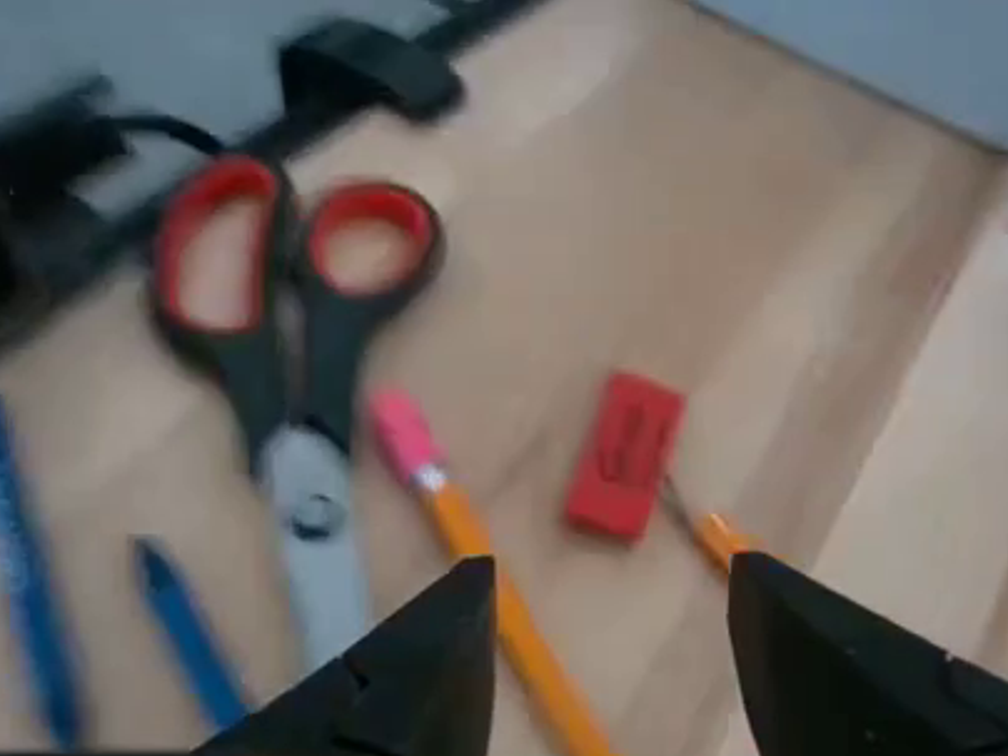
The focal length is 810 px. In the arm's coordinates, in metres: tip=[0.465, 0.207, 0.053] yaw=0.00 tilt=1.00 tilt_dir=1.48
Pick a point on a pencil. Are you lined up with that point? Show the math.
Pencil: pixel (525, 647)
Spot straight below the gripper: (543, 724)
Gap right in the picture ≈ -0.004 m
Gap up in the picture ≈ 0.015 m
Picture right, in the arm's axes = (cos(yaw), sin(yaw)) = (cos(0.00), sin(0.00)) = (1.000, 0.000)
Picture up, in the arm's axes = (-sin(yaw), cos(yaw)) = (0.000, 1.000)
Move = gap right * picture right + gap up * picture up = -0.004 * (1.000, 0.000) + 0.015 * (0.000, 1.000) = (-0.004, 0.015) m
Goal = tip + move = (0.465, 0.207) + (-0.004, 0.015) = (0.461, 0.222) m
Distance to move = sqrt((-0.004)^2 + 0.015^2) = 0.016 m
Lined up (within 0.02 m)? 0.016 < 0.02, so yes
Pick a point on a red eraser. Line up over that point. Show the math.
Red eraser: pixel (622, 455)
Spot straight below the gripper: (543, 724)
Gap right in the picture ≈ 0.019 m
Gap up in the picture ≈ 0.064 m
Picture right, in the arm's axes = (cos(yaw), sin(yaw)) = (cos(0.00), sin(0.00)) = (1.000, 0.000)
Picture up, in the arm's axes = (-sin(yaw), cos(yaw)) = (0.000, 1.000)
Move = gap right * picture right + gap up * picture up = 0.019 * (1.000, 0.000) + 0.064 * (0.000, 1.000) = (0.019, 0.064) m
Goal = tip + move = (0.465, 0.207) + (0.019, 0.064) = (0.484, 0.271) m
Distance to move = sqrt(0.019^2 + 0.064^2) = 0.067 m
Lined up already (within 0.02 m)? 0.067 >= 0.02, so no
